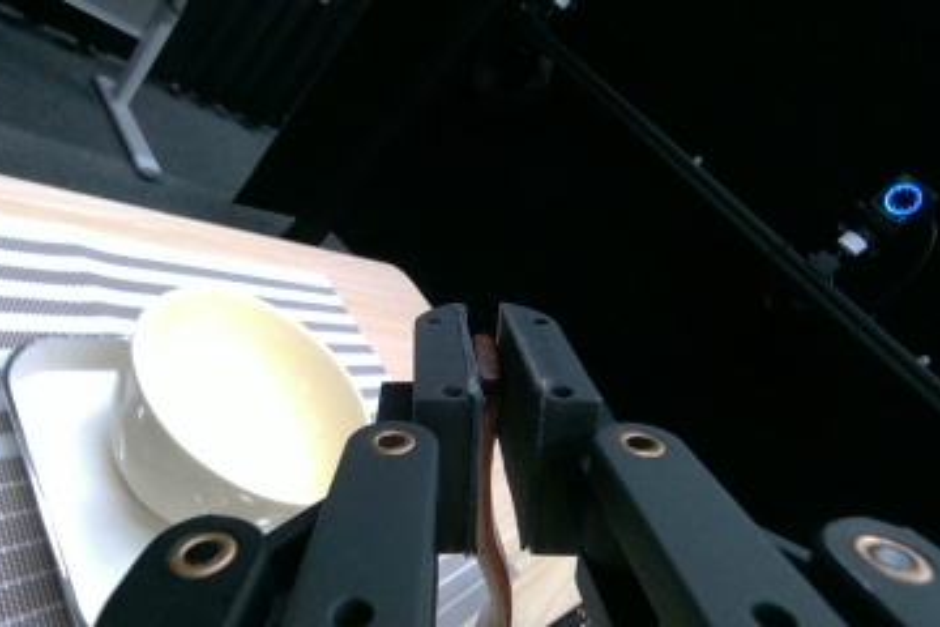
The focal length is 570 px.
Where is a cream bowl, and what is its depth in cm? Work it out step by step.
Position in the image: (241, 414)
Edges: (168, 518), (283, 316)
Size in pixels = √((283 - 168)² + (518 - 316)²) = 232 px
Real size ≈ 11.4 cm
Distance = focal length × real size / size in pixels = 570 × 11.4 / 232 = 28.0 cm
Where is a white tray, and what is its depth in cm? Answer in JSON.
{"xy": [103, 526], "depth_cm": 23.1}
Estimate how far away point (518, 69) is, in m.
1.502
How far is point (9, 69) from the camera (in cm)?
161.6
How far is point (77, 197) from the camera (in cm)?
36.9
